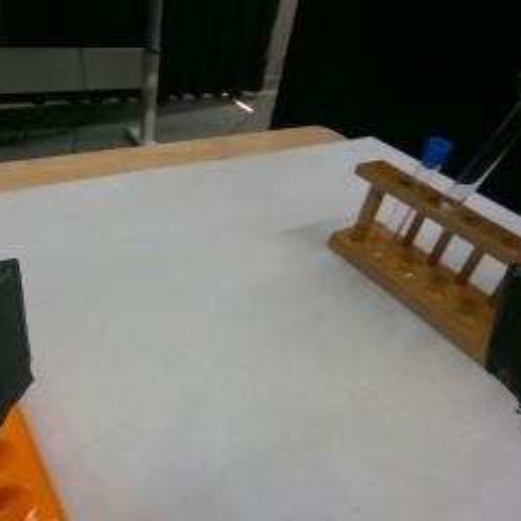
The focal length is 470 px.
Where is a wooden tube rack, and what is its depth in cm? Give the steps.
Pixel: (435, 289)
Edge pixels: (422, 318), (481, 216)
Apparent size = √((481 - 422)² + (318 - 216)²) = 118 px
True size ≈ 9.0 cm
Distance from the camera = focal length × true size / apparent size = 470 × 9.0 / 118 = 35.8 cm
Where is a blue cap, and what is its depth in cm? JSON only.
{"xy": [437, 146], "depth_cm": 34.5}
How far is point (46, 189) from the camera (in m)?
0.451
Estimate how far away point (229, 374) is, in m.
0.305
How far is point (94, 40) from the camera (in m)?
2.044
